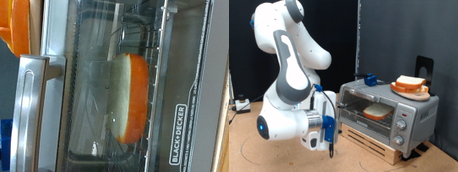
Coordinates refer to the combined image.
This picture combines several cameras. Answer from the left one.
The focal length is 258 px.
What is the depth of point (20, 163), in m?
0.208
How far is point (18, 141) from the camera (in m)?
0.206
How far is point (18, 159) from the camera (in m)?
0.207
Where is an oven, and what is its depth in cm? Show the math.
Pixel: (193, 53)
Opposite edges: (20, 68), (225, 71)
Apparent span = √((225 − 20)² + (71 − 68)²) = 205 px
Real span ≈ 18.6 cm
Depth = focal length × real span ÷ apparent span = 258 × 18.6 ÷ 205 = 23.4 cm
